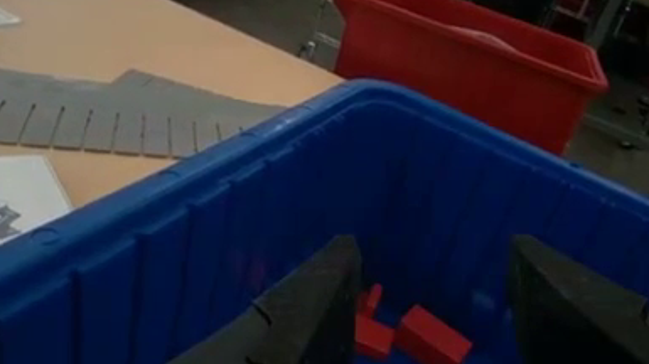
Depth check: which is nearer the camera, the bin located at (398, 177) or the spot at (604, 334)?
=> spot at (604, 334)
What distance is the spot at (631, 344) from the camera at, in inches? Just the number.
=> 2.4
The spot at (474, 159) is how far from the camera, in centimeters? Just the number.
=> 41.1
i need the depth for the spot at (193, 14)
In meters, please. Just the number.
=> 1.188
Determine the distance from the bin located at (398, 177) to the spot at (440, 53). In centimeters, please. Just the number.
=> 70.7
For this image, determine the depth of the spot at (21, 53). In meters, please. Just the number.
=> 0.832
